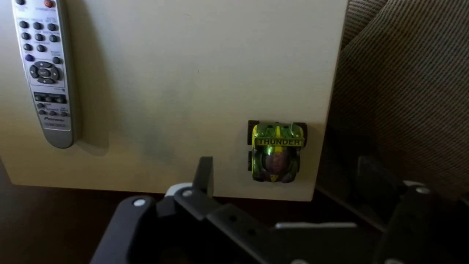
Input: Would you mind estimating how wide the car is in centimetres? Roughly is fine.
Output: 5
